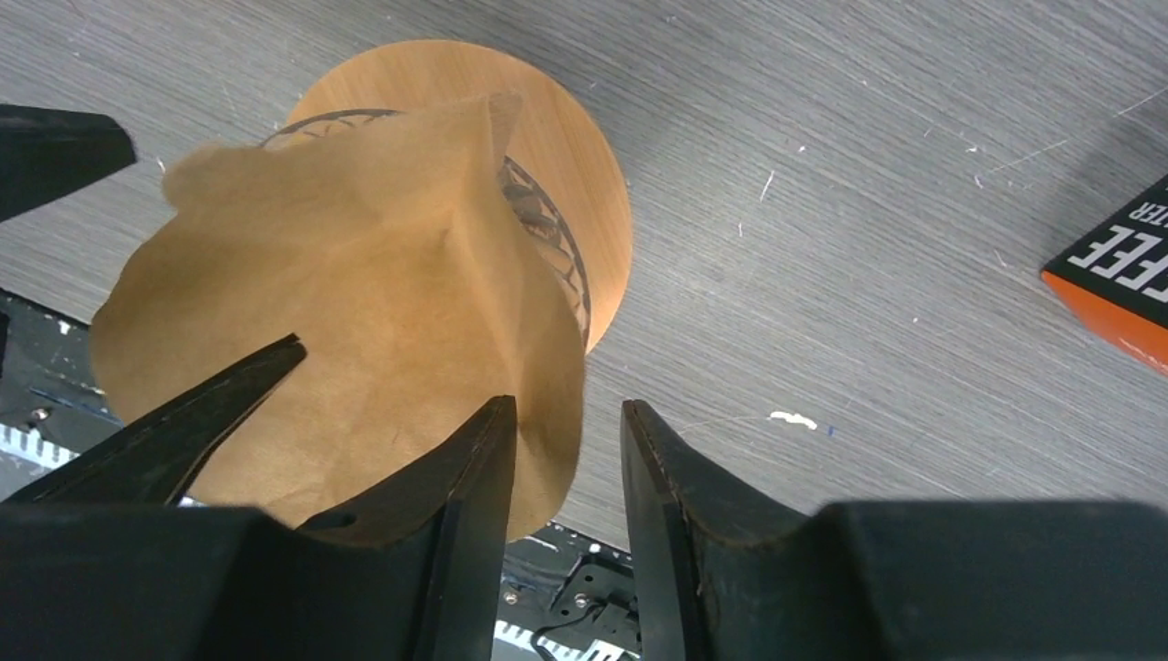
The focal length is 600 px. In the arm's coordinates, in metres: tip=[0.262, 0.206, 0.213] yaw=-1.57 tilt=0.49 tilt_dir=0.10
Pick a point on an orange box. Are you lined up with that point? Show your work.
Orange box: pixel (1105, 276)
Where the gripper would land: (564, 410)
Error right in the image ≈ 0.259 m
Error up in the image ≈ -0.009 m, ignoring height (the point only appears above the landing spot because of the viewpoint)
Image right, in the arm's axes = (cos(yaw), sin(yaw)) = (cos(-1.57), sin(-1.57)) = (0.001, -1.000)
Image up, in the arm's axes = (-sin(yaw), cos(yaw)) = (1.000, 0.001)
Move = error right * image right + error up * image up = 0.259 * (0.001, -1.000) + (-0.009) * (1.000, 0.001) = (-0.009, -0.259) m
Target = tip + move = (0.262, 0.206) + (-0.009, -0.259) = (0.253, -0.053) m
Length of the move = sqrt((-0.009)^2 + (-0.259)^2) = 0.259 m
Lined up (within 0.02 m)? 0.259 >= 0.02, so no
